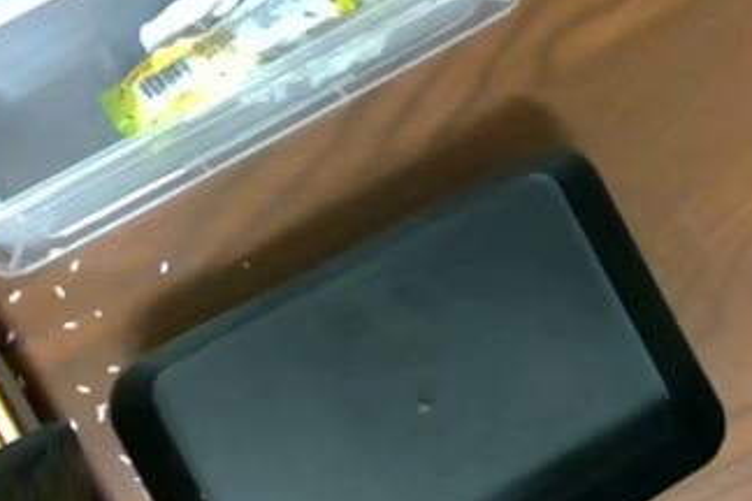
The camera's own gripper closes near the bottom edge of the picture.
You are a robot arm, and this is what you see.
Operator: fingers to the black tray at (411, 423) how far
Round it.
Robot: 0.32 meters.
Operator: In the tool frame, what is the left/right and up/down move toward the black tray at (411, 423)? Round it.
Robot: Left 0.02 meters; down 0.20 meters.
